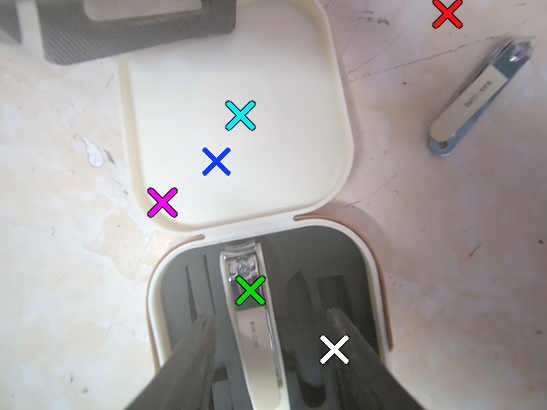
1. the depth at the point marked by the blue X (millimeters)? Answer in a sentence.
The point marked by the blue X sits about 119 mm away.
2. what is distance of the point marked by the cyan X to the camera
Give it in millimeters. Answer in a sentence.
I'd say 119 mm.
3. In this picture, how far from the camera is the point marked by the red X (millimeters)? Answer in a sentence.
Its depth is about 121 mm.
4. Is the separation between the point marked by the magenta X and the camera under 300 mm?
yes
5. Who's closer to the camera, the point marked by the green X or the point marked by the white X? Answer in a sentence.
That's the point marked by the white X.
